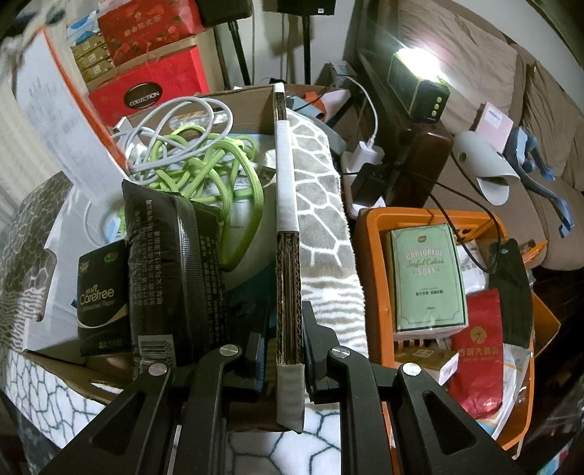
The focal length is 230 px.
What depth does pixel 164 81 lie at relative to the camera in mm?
427

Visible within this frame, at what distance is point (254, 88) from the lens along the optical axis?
196 mm

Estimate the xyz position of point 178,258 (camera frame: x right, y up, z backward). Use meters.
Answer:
(-0.053, -0.009, -0.099)

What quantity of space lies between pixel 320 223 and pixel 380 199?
0.934 ft

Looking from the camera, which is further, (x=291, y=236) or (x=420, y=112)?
(x=420, y=112)

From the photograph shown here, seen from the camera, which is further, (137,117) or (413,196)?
(413,196)

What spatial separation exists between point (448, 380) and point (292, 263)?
9.74 inches

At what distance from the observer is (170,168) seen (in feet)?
0.495

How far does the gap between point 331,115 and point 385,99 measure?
0.196 m

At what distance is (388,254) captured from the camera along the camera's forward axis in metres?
0.258

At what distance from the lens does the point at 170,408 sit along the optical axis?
0.052 m

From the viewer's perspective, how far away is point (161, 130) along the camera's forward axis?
215 millimetres

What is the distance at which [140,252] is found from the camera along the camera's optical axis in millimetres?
94

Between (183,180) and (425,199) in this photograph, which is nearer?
(183,180)

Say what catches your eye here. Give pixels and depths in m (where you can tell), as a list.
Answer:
- white cable (174, 115)
- black pouch (174, 274): 0.095 m
- orange basket (367, 259): 0.251 m
- green cord (212, 161)
- red packet (477, 354)
- bright lamp (420, 70): 0.265 m

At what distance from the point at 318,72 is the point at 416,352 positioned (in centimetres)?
106.6

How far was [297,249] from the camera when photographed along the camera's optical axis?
106mm

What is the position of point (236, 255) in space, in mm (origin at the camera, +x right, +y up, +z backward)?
(-34, -11, -142)
